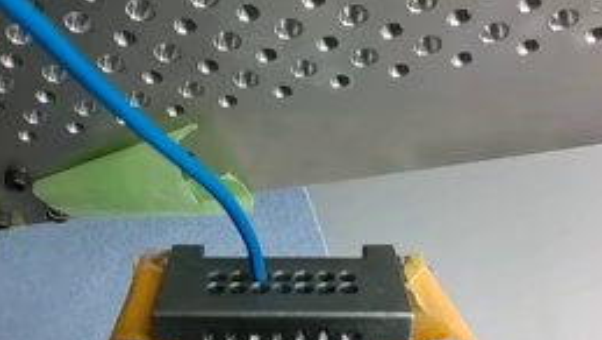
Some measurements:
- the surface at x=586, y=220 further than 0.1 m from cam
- Yes
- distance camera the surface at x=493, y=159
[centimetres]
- The surface at x=493, y=159 sits about 28.6 cm away.
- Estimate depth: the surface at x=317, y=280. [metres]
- Close to 0.115 m.
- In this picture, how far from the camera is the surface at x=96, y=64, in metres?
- 0.228 m, roughly.
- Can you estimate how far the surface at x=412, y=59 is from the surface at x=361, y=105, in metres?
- About 0.030 m.
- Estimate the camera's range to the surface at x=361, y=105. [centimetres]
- Roughly 25.3 cm.
